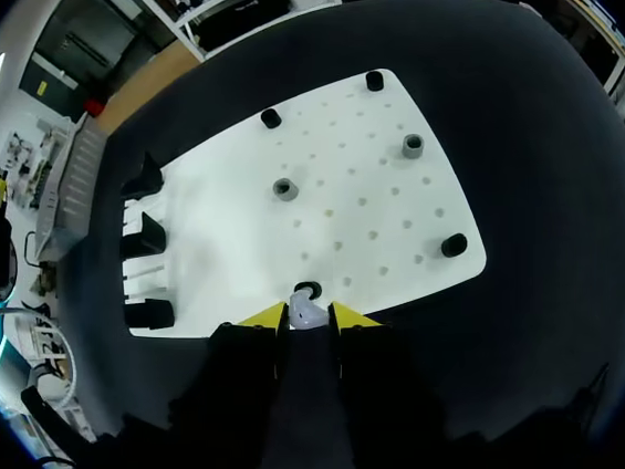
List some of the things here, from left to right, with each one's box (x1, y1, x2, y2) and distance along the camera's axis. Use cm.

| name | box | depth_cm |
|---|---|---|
| black plastic bracket | [119, 212, 167, 261] | 14.1 |
| black plastic bracket | [121, 153, 164, 200] | 16.6 |
| white perforated board | [123, 70, 486, 337] | 13.3 |
| black plastic bracket | [124, 299, 175, 330] | 12.6 |
| gray cylindrical peg | [272, 178, 299, 201] | 13.7 |
| gray cylindrical peg | [402, 134, 424, 159] | 12.4 |

